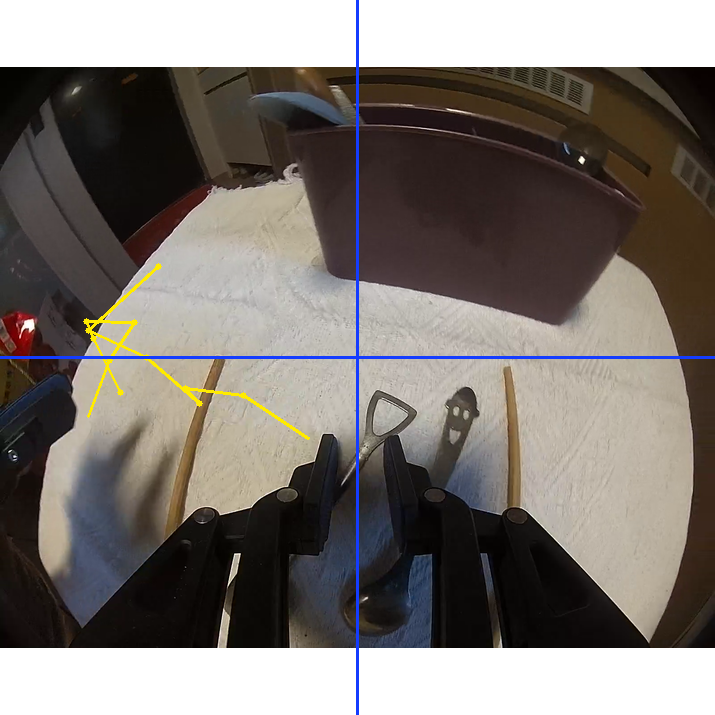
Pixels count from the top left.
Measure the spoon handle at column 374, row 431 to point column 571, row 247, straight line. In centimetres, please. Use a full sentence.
The estimated distance from point column 571, row 247 to the spoon handle at column 374, row 431 is 14.2 cm.
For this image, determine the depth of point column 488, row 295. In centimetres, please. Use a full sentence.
Point column 488, row 295 has a depth from the camera of 15.3 cm.
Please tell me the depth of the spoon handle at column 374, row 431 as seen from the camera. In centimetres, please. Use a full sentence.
The depth of the spoon handle at column 374, row 431 is 13.3 cm.
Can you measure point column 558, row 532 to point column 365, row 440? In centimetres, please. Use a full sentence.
Between point column 558, row 532 and point column 365, row 440, the distance is 11.8 cm.
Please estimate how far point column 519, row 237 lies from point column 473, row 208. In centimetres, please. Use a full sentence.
The segment joining point column 519, row 237 and point column 473, row 208 has a length of 2.8 cm.
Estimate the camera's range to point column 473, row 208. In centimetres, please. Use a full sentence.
From where the picture was taken, point column 473, row 208 is about 10.5 cm away.
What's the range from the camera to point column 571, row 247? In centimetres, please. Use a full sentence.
Point column 571, row 247 lies at roughly 9.9 cm from the camera.
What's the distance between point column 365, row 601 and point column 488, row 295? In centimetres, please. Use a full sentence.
The distance separating point column 365, row 601 and point column 488, row 295 is roughly 18.0 cm.
